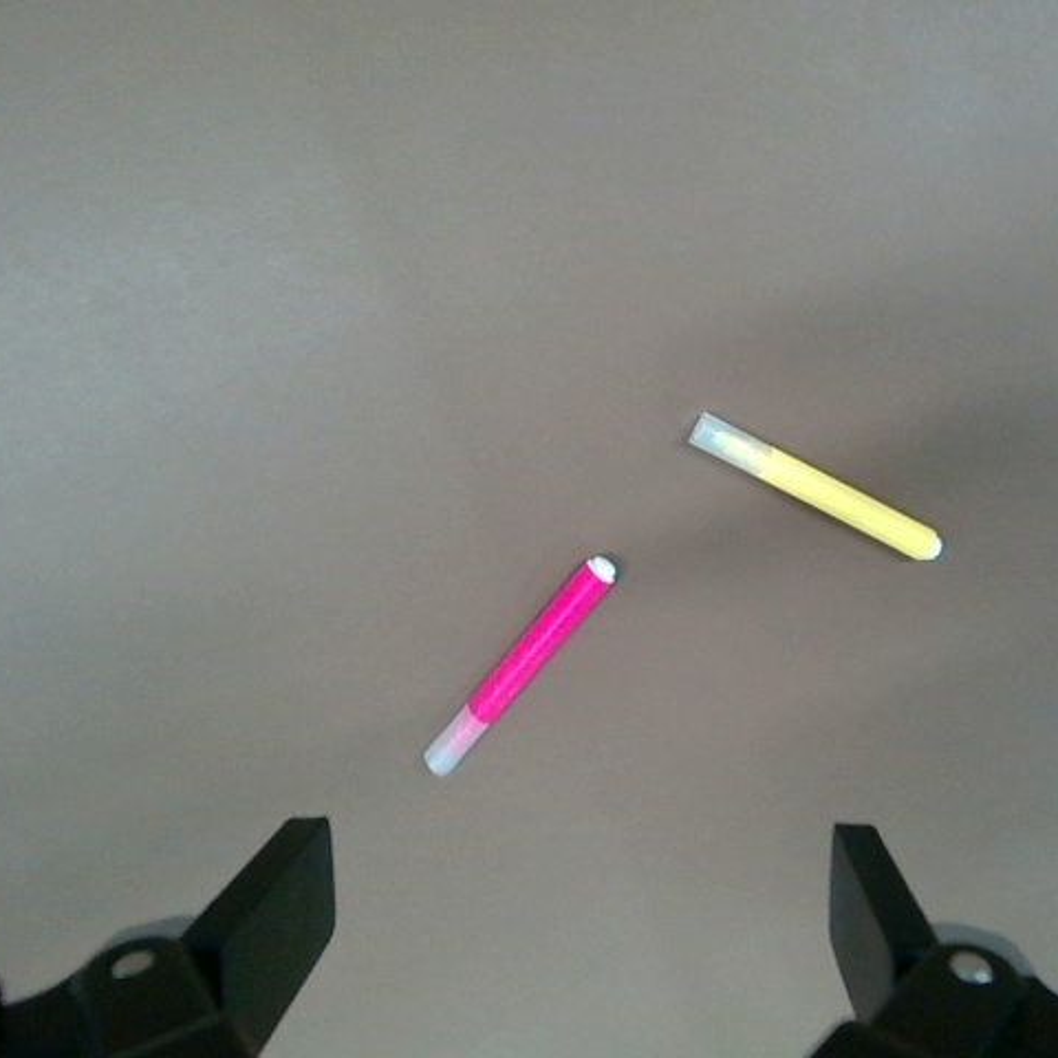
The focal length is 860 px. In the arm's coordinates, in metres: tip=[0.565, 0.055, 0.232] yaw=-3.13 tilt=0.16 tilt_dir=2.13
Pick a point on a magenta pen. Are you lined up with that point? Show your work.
Magenta pen: pixel (585, 589)
Going straight down, the gripper lands at: (573, 533)
Gap right in the picture ≈ 0.004 m
Gap up in the picture ≈ -0.024 m
Picture right, in the arm's axes = (cos(yaw), sin(yaw)) = (cos(-3.13), sin(-3.13)) = (-1.000, -0.012)
Picture up, in the arm's axes = (-sin(yaw), cos(yaw)) = (0.012, -1.000)
Move = gap right · picture right + gap up · picture up = 0.004 · (-1.000, -0.012) + (-0.024) · (0.012, -1.000) = (-0.004, 0.024) m
New position = tip + move = (0.565, 0.055) + (-0.004, 0.024) = (0.561, 0.079) m
Distance to move = √((-0.004)² + 0.024²) = 0.024 m
Lined up (within 0.02 m)? 0.024 ≥ 0.02, so no
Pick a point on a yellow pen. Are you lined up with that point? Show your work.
Yellow pen: pixel (726, 441)
Going straight down, the gripper lands at: (573, 533)
Gap right in the picture ≈ 0.068 m
Gap up in the picture ≈ 0.042 m
Picture right, in the arm's axes = (cos(yaw), sin(yaw)) = (cos(-3.13), sin(-3.13)) = (-1.000, -0.012)
Picture up, in the arm's axes = (-sin(yaw), cos(yaw)) = (0.012, -1.000)
Move = gap right · picture right + gap up · picture up = 0.068 · (-1.000, -0.012) + 0.042 · (0.012, -1.000) = (-0.067, -0.043) m
New position = tip + move = (0.565, 0.055) + (-0.067, -0.043) = (0.498, 0.012) m
Distance to move = √((-0.067)² + (-0.043)²) = 0.080 m
Lined up (within 0.02 m)? 0.080 ≥ 0.02, so no
